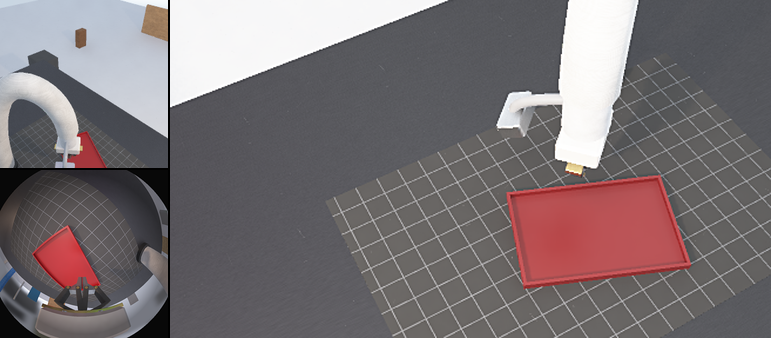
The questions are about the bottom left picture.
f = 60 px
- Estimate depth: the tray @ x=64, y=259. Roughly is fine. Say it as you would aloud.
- Sixteen centimetres
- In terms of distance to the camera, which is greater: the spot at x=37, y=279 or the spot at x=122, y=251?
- The spot at x=37, y=279
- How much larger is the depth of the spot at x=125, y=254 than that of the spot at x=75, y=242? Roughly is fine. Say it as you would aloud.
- Three centimetres
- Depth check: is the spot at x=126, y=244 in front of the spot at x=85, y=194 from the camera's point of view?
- No
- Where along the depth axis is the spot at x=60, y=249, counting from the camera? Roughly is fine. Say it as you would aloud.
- Fourteen centimetres
